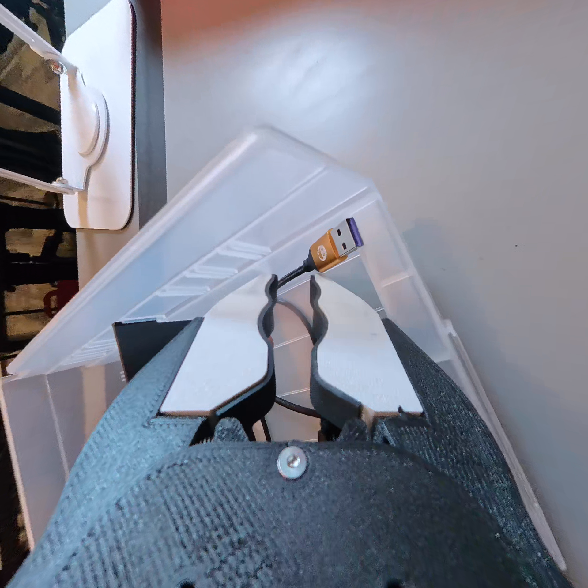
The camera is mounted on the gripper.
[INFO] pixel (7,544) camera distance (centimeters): 112.5
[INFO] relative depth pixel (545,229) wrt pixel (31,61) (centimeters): -195.7
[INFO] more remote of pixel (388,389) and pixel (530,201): pixel (530,201)
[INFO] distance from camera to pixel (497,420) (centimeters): 12.0
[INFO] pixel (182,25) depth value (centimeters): 20.8
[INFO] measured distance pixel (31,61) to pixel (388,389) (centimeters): 358.3
